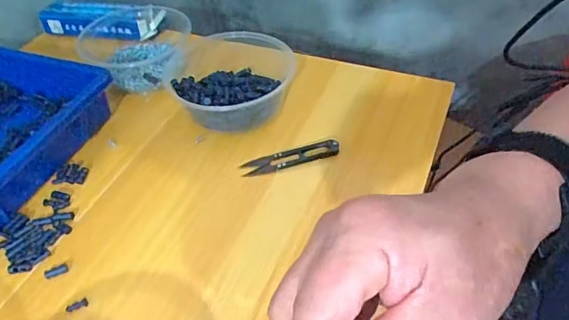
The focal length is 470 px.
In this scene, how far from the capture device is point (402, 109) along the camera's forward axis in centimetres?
58.8

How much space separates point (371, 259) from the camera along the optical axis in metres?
0.179

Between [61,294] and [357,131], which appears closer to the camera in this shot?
[61,294]

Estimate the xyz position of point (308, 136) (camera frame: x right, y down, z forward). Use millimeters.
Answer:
(33, -32, 631)

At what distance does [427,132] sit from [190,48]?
1.076 ft

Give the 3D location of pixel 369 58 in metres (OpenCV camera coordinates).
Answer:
(0.186, -0.223, 1.029)

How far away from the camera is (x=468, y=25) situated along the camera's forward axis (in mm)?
886

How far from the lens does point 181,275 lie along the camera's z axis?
0.388 metres

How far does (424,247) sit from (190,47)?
1.646 feet

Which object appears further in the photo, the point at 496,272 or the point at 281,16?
the point at 281,16

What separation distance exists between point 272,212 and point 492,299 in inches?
10.54

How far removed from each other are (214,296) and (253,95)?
0.721ft

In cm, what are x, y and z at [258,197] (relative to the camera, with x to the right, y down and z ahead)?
(-2.5, 3.6, 44.9)

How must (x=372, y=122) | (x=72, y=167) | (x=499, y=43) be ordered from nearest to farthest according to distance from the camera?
(x=72, y=167)
(x=372, y=122)
(x=499, y=43)

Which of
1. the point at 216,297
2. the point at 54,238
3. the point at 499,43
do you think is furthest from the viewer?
the point at 499,43

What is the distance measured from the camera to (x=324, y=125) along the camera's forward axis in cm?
62.0

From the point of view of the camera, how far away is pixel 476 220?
0.627 feet

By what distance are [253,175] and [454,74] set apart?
68.8 cm

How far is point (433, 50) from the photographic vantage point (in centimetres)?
96.0

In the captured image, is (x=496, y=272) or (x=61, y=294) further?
(x=61, y=294)

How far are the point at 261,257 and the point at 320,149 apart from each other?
0.132 metres

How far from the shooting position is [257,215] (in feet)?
1.423

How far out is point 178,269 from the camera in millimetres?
392
